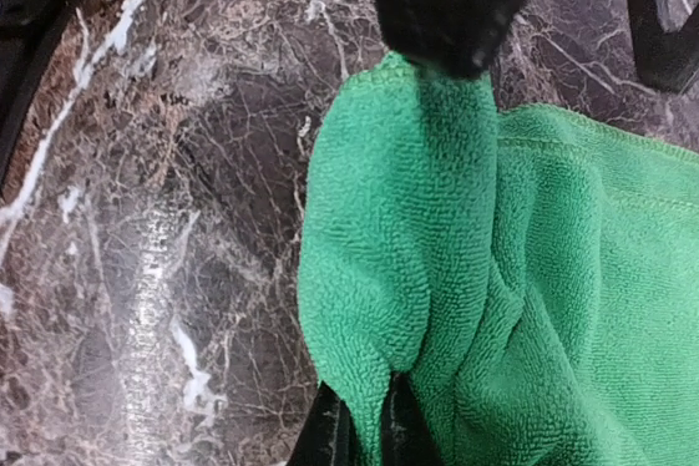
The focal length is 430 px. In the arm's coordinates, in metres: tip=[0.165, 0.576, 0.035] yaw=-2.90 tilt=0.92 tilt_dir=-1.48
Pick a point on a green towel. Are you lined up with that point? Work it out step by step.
Green towel: at (561, 271)
Where the gripper would land if lowered vertically: (363, 392)
Error right in the image ≈ 0.057 m
Error up in the image ≈ 0.029 m
Image right, in the arm's axes = (cos(yaw), sin(yaw)) = (cos(-2.90), sin(-2.90)) = (-0.971, -0.239)
Image up, in the arm's axes = (-sin(yaw), cos(yaw)) = (0.239, -0.971)
Move = error right · image right + error up · image up = 0.057 · (-0.971, -0.239) + 0.029 · (0.239, -0.971) = (-0.048, -0.042) m
Target = tip + move = (0.165, 0.576) + (-0.048, -0.042) = (0.117, 0.534) m
Length of the move = √((-0.048)² + (-0.042)²) = 0.064 m
Lined up (within 0.02 m)? 0.064 ≥ 0.02, so no
